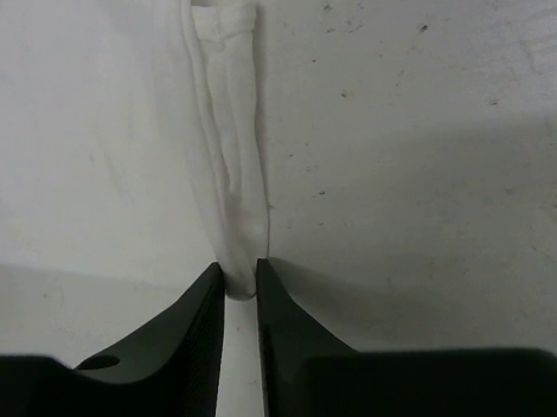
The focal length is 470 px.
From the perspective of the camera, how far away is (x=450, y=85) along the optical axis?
10.9 cm

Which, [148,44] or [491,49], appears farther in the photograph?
[148,44]

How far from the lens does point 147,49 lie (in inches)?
6.37

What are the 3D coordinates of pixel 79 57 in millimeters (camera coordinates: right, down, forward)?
(-82, -63, 189)

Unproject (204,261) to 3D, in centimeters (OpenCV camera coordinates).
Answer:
(-2.6, 1.9, 16.4)

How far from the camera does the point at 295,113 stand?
134mm

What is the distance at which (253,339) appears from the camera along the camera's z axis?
15.9cm

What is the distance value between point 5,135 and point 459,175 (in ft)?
0.76

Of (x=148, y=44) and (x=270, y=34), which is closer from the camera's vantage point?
(x=270, y=34)

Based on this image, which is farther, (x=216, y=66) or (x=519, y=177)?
(x=216, y=66)

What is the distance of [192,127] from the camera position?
0.15 meters

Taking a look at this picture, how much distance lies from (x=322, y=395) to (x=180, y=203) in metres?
0.14

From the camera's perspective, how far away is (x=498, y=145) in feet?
0.35

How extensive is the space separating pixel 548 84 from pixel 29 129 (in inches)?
8.69

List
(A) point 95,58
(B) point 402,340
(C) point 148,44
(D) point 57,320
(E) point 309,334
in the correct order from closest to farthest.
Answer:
(E) point 309,334 < (B) point 402,340 < (C) point 148,44 < (A) point 95,58 < (D) point 57,320

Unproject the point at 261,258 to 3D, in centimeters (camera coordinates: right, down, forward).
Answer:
(-0.6, 1.6, 14.6)

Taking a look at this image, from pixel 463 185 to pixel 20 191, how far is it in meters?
0.22

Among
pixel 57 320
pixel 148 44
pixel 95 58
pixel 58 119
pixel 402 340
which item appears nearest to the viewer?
pixel 402 340

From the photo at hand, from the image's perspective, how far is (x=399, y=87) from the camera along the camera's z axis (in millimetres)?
116

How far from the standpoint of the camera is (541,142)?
101 mm

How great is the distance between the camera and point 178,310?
3.97 inches

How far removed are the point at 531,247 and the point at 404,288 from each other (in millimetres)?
32
